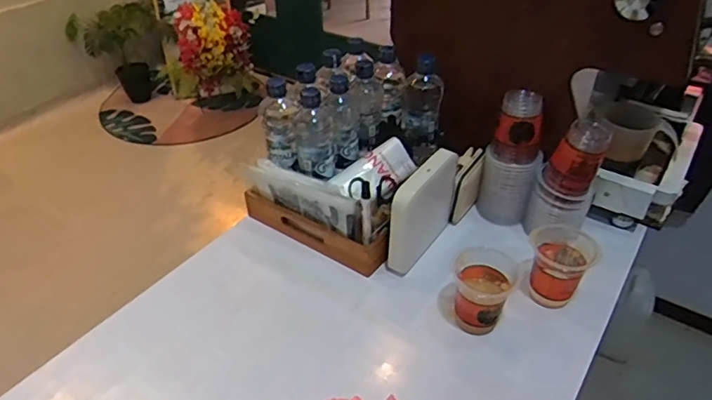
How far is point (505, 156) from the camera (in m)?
0.84
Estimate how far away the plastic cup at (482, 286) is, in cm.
74.1
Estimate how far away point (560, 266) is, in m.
0.73
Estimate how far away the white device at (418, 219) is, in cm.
83.8
